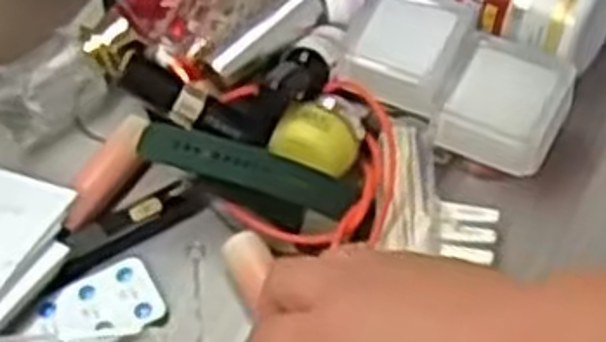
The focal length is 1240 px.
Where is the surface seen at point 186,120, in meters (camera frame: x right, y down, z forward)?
(-0.059, -0.025, 0.622)

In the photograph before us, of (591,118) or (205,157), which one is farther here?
(591,118)

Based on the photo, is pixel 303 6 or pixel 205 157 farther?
pixel 303 6

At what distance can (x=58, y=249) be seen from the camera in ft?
1.991

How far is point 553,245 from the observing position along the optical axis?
0.648 m

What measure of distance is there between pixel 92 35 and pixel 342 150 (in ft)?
0.506

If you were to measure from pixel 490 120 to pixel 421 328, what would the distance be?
0.174 metres

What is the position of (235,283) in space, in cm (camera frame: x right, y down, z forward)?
(-3.3, 5.5, 60.7)

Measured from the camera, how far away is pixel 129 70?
610 mm

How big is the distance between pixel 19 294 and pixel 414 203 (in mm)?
197

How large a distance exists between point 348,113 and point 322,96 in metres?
0.016

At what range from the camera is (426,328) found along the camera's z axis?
0.460 metres

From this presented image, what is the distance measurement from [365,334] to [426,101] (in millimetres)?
193

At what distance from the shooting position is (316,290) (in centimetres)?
50.0

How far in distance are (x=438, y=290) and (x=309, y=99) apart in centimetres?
18.8

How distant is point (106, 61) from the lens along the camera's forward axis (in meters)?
0.663

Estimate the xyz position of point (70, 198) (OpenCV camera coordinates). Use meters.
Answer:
(-0.115, 0.014, 0.614)

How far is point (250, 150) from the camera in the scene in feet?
1.991

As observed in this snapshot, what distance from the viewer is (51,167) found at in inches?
26.40

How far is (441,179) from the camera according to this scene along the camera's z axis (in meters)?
0.650

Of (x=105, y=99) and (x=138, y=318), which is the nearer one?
(x=138, y=318)
